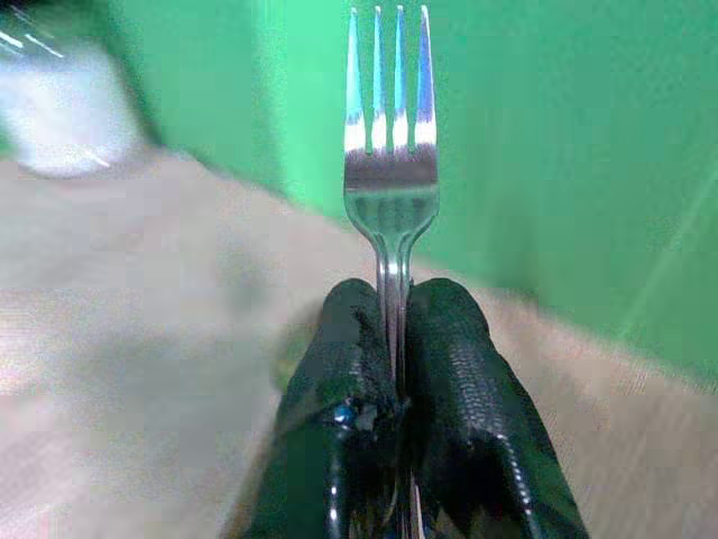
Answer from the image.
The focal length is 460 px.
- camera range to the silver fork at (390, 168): 4.5 inches
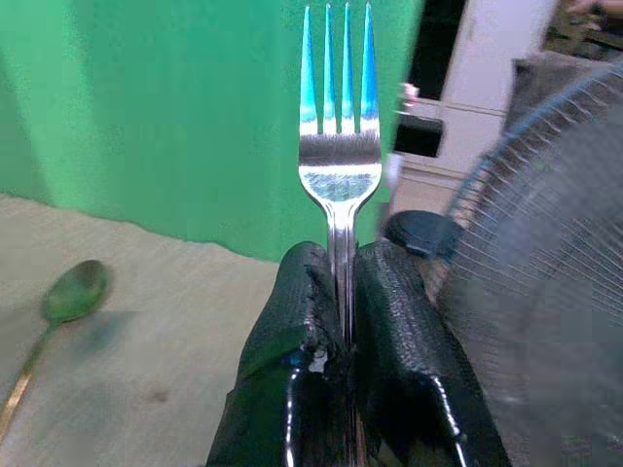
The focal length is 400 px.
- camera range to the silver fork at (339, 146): 4.8 inches
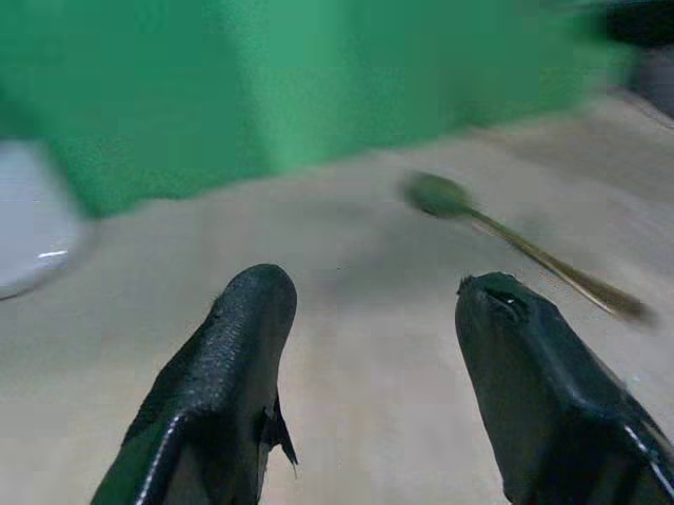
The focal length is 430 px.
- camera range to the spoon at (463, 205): 12.6 inches
